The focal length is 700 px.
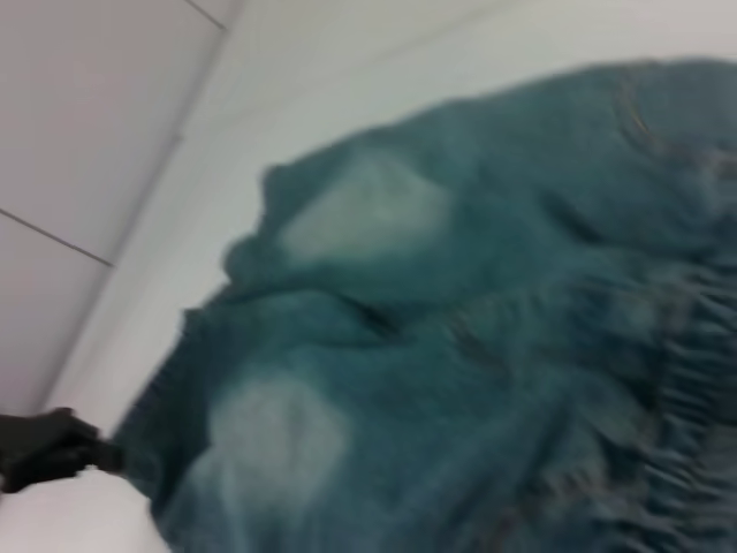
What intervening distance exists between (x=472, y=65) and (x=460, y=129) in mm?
93

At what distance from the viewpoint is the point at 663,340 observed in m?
0.289

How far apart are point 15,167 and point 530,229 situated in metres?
0.718

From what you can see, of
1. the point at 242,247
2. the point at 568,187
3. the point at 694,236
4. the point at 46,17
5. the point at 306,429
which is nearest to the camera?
the point at 694,236

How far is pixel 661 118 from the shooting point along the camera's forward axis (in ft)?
1.103

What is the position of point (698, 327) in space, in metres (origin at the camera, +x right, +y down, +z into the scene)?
(0.129, 0.020, 0.281)

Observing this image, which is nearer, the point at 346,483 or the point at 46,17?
the point at 346,483

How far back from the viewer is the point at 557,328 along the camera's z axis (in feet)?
1.081

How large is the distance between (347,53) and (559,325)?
0.456 meters

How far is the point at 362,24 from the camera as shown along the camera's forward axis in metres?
0.699

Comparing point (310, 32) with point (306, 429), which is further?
point (310, 32)

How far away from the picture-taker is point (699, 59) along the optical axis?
35.4cm

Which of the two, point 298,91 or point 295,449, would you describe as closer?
point 295,449

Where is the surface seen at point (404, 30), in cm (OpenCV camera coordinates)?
(2.6, -22.1, 62.5)

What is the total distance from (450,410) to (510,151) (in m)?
0.155

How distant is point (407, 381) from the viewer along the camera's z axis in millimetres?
397

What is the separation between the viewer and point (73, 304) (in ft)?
2.999

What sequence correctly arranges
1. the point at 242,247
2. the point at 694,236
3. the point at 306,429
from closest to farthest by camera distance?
1. the point at 694,236
2. the point at 306,429
3. the point at 242,247

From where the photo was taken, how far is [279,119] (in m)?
0.750

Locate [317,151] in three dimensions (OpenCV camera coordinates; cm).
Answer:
(-5.2, -11.2, 61.5)

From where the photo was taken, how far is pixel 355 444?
1.365 ft

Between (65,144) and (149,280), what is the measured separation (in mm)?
235

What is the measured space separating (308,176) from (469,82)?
0.174 metres
